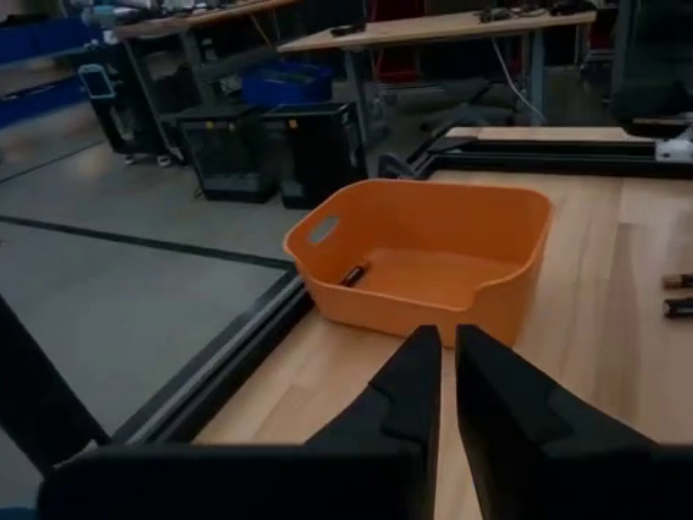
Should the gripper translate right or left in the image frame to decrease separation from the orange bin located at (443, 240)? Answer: right
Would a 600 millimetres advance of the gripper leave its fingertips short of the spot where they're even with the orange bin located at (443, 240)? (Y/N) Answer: N
